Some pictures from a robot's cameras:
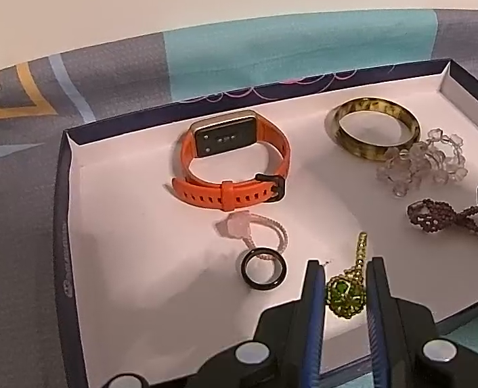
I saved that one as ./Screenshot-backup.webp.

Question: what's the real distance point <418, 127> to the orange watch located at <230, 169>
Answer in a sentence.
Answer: Measured in 3D, the distance from point <418, 127> to the orange watch located at <230, 169> is 13.1cm.

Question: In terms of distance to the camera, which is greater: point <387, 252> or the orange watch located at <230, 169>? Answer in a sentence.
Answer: Looking at point <387, 252> and the orange watch located at <230, 169>, the one further back is the orange watch located at <230, 169>.

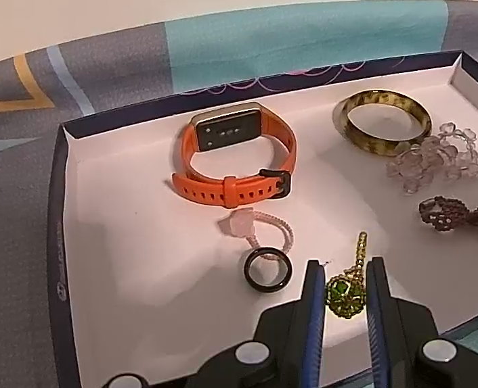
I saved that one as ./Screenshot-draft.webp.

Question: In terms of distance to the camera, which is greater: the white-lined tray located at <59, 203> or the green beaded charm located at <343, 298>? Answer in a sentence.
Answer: Of the white-lined tray located at <59, 203> and the green beaded charm located at <343, 298>, the camera is farther from the white-lined tray.

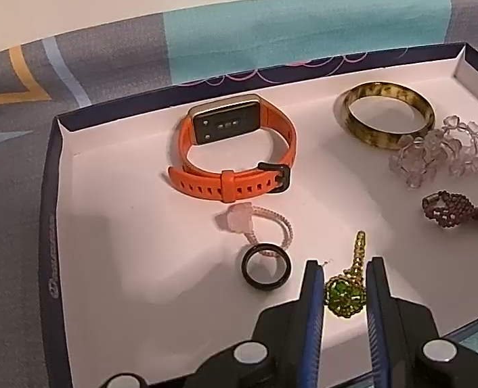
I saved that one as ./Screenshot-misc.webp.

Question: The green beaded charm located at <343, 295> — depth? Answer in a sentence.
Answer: The distance between the lens and the green beaded charm located at <343, 295> is 12.6cm.

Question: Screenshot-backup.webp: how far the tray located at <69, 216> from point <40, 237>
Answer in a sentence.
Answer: The actual distance between the tray located at <69, 216> and point <40, 237> is close to 3.0cm.

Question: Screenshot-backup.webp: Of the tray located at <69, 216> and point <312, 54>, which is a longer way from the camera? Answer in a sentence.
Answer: Depth comparison of the tray located at <69, 216> and point <312, 54>: the farther is point <312, 54>.

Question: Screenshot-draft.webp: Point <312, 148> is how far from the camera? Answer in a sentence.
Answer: In camera coordinates, point <312, 148> has a depth of 25.2cm.

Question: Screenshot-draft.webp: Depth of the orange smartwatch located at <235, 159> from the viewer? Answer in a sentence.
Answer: The camera is separated from the orange smartwatch located at <235, 159> by 24.9cm.

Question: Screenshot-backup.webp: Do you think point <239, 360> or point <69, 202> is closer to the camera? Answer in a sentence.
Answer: Of point <239, 360> and point <69, 202>, the camera is closer to point <239, 360>.

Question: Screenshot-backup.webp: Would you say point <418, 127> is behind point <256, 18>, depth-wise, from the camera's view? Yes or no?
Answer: no

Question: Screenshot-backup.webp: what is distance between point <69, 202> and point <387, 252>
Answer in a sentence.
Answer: Going straight from point <69, 202> to point <387, 252> covers 17.9cm.

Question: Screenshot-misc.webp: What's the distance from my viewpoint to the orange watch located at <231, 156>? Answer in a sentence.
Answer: The camera sees the orange watch located at <231, 156> at a depth of 24.0cm.

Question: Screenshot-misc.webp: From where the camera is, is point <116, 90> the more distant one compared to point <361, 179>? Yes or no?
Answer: yes

